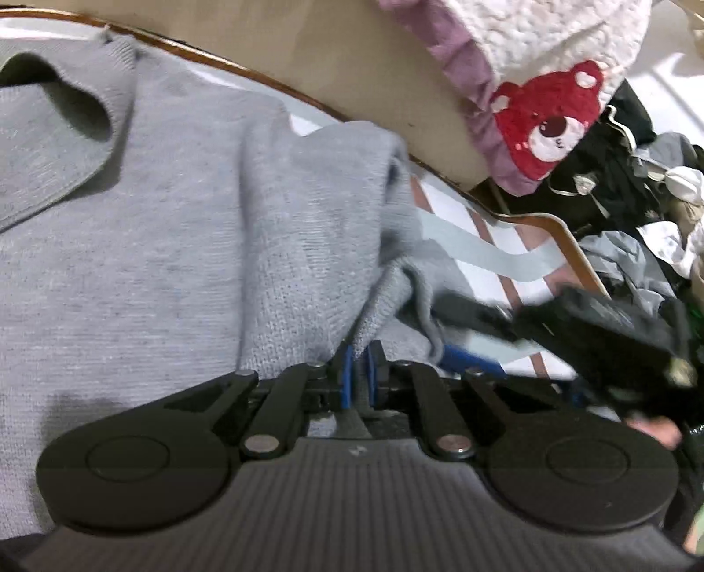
Length of the straight line joining the checked mat near (484, 255) and the red bear near (549, 118)?
Answer: About 241 mm
How far does the spot at (145, 29) sit from the grey knit sweater near (175, 246)?
Answer: About 247 mm
Does the camera see the grey knit sweater near (175, 246) from a shorter distance than the checked mat near (484, 255)? (yes/no)
Answer: Yes
how far away is the spot at (164, 372) from the spot at (225, 162)
Answer: About 127 mm
